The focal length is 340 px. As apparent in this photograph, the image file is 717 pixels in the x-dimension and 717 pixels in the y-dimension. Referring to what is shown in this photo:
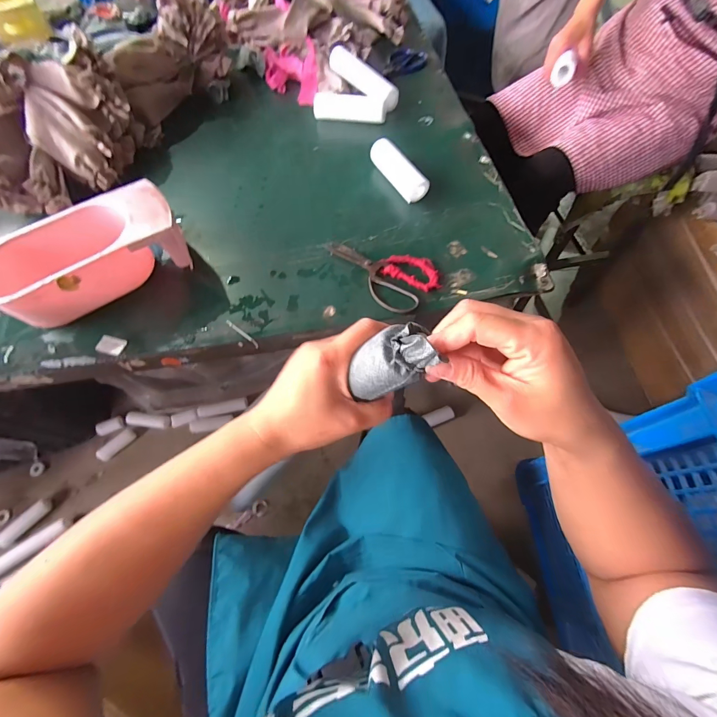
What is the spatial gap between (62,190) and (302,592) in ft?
2.732

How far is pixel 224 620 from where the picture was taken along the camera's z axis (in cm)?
46.6

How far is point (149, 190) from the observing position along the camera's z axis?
551 millimetres

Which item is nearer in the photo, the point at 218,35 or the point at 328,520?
the point at 328,520

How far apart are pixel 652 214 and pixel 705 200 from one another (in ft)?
0.378

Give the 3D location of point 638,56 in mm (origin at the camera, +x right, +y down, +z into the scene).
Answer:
(628, -677, 758)

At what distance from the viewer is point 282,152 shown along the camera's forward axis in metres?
0.742

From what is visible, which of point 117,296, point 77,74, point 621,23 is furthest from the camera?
point 621,23

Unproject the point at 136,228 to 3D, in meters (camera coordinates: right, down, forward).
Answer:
(-0.330, -0.194, 0.504)

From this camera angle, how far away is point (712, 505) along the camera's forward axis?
319mm

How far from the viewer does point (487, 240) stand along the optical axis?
58.0 cm

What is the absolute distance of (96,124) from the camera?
0.652 m

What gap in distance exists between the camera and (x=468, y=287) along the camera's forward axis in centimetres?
53.9

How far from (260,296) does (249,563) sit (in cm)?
42.4

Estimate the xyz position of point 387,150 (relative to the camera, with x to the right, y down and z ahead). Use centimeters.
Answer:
(5.6, -39.4, 64.1)

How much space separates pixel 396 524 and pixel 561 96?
106.4cm

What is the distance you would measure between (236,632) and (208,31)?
116.8 centimetres

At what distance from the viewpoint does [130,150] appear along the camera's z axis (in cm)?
71.6

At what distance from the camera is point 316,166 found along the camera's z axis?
702 millimetres

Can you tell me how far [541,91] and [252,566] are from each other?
1.239 metres

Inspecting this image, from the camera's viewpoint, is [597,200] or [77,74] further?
[597,200]

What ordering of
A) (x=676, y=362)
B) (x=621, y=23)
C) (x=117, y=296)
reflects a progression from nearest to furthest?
1. (x=117, y=296)
2. (x=621, y=23)
3. (x=676, y=362)

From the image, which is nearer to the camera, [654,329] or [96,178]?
[96,178]
